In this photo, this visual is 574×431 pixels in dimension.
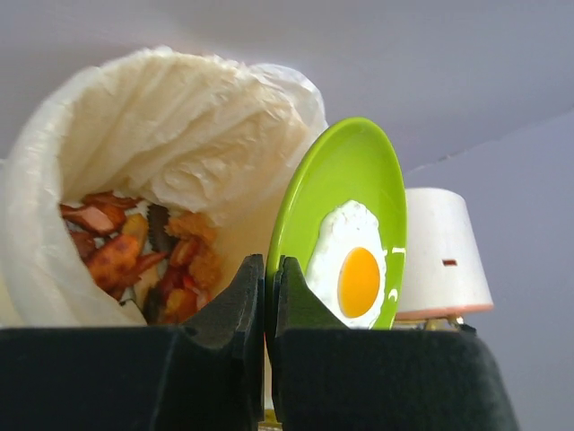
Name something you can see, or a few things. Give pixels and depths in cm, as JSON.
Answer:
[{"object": "fried egg", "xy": [354, 269], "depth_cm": 19.2}, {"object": "bin", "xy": [160, 126], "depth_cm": 29.0}, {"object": "green plate", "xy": [345, 180], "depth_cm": 18.8}]

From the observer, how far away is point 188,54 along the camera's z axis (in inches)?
9.85

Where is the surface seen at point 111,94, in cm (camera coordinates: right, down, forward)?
(-10.7, -7.5, 20.9)

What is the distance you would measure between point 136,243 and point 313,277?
288 mm

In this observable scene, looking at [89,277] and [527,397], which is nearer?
[89,277]

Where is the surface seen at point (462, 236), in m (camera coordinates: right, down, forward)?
(0.240, 0.023, 0.486)

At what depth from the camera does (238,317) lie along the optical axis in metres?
0.082

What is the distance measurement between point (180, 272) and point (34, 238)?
0.272 meters

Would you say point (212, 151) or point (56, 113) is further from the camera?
point (212, 151)

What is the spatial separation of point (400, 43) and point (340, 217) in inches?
8.14

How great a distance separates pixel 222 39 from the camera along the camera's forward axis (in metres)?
0.251

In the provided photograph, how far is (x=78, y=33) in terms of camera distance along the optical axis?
0.220 meters

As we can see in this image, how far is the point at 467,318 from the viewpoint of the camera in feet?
2.476

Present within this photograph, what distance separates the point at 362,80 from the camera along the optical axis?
1.154ft

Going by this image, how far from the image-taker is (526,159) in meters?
0.671

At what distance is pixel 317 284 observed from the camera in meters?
0.169

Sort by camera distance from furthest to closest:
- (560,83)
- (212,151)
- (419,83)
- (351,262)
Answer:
(560,83) > (419,83) > (212,151) > (351,262)

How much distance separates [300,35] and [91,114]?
15.9 centimetres
